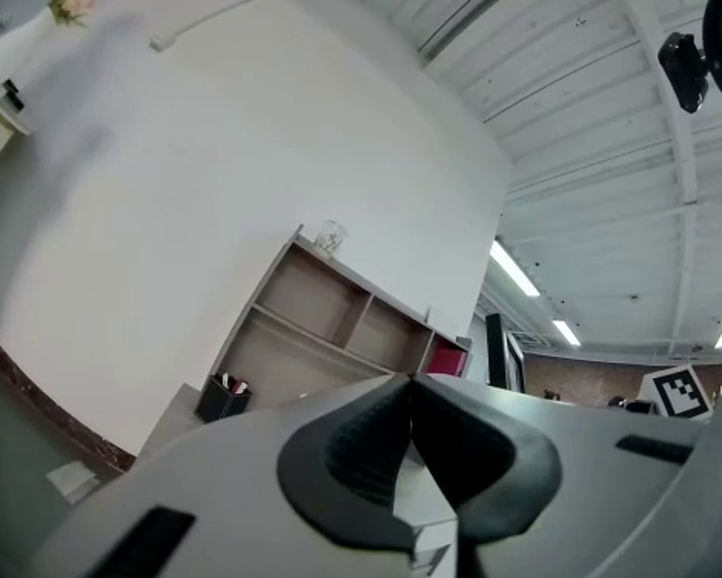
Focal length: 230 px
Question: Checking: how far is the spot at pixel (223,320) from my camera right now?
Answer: Looks like 71cm.

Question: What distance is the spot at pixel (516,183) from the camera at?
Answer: It's 172cm away.

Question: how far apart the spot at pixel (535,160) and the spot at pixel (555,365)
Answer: I get 539cm.

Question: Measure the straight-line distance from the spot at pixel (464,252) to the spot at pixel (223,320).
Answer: That's roughly 114cm.

